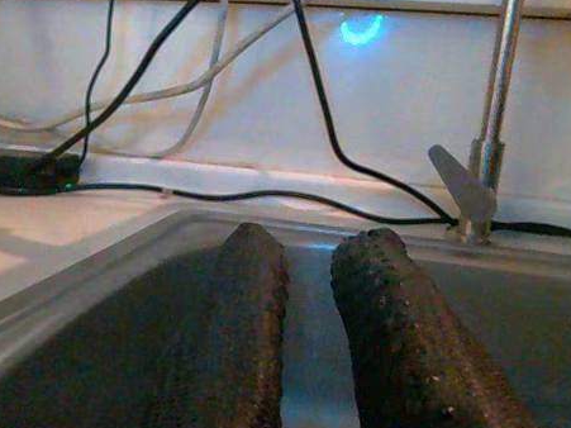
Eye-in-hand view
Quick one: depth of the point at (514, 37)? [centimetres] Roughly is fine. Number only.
40

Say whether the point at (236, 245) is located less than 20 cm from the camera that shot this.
yes

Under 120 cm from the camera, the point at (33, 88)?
yes

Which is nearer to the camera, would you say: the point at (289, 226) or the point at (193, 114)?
point at (289, 226)

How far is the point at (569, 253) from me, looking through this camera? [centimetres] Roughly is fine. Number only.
44

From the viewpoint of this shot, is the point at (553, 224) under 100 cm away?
yes

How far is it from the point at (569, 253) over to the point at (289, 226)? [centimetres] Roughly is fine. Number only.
24

